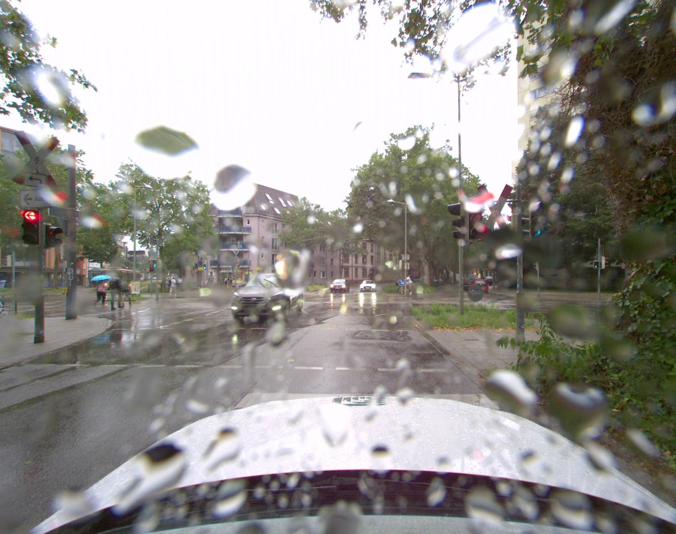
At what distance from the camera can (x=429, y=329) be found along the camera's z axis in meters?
9.01

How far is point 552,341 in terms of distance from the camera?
7.09 meters

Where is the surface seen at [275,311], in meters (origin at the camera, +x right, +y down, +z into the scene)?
(-2.08, 1.49, 10.97)

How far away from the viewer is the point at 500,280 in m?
44.1

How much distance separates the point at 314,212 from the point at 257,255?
40.1 feet

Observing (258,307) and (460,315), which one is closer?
(460,315)

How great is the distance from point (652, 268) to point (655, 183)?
16416 mm

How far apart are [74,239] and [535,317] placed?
12.8 meters

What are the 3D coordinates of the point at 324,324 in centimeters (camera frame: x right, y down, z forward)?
(-40, 176, 994)

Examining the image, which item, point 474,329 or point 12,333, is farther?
point 12,333

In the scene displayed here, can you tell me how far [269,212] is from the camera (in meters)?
56.7

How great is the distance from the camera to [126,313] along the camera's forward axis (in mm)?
17913

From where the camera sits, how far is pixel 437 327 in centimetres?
911

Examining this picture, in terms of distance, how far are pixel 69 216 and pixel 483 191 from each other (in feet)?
32.8

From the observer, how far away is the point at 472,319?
384 inches

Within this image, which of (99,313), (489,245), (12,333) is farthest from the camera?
(99,313)

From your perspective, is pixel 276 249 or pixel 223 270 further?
pixel 276 249

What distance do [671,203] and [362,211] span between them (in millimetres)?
24926

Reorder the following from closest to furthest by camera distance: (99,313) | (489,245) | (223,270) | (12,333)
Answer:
(489,245) → (12,333) → (99,313) → (223,270)

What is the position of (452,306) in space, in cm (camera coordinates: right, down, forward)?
(427, 145, 1170)

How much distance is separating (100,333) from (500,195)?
36.6ft

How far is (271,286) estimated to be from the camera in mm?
11043

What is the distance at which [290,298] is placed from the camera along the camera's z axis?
456 inches
